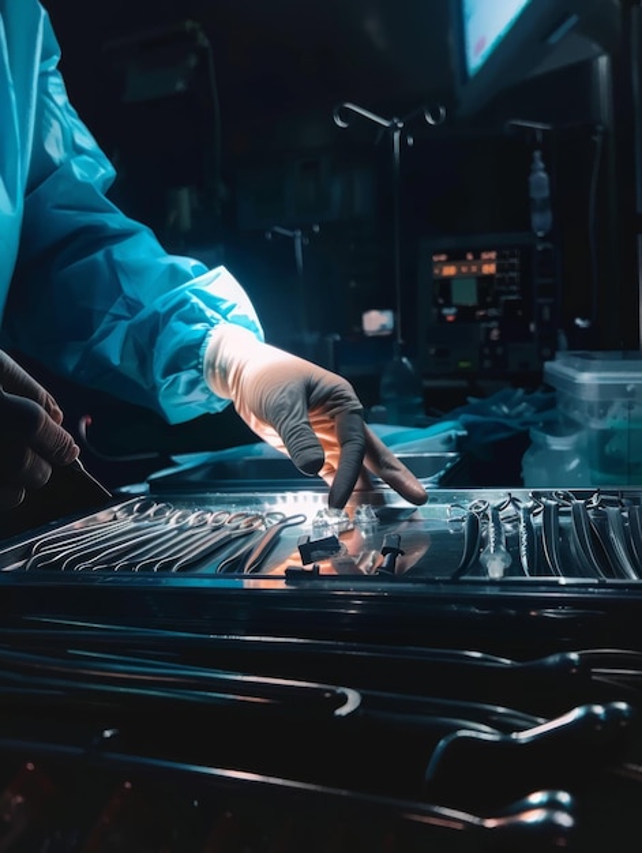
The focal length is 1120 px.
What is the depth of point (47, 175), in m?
1.014
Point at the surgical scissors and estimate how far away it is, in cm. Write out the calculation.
Position in the image: (181, 540)
Edges: (67, 567), (280, 513)
Size in the image = √((280 - 67)² + (567 - 513)²) = 220 px
Physical size ≈ 14.6 cm
Distance = focal length × physical size / size in the image = 1120 × 14.6 / 220 = 74.3 cm
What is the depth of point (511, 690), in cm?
57.4
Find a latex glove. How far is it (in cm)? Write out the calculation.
Position in the image: (303, 413)
Edges: (210, 339), (420, 503)
Size in the image = √((420 - 210)² + (503 - 339)²) = 266 px
Physical size ≈ 21.2 cm
Distance = focal length × physical size / size in the image = 1120 × 21.2 / 266 = 89.3 cm
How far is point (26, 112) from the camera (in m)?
0.961
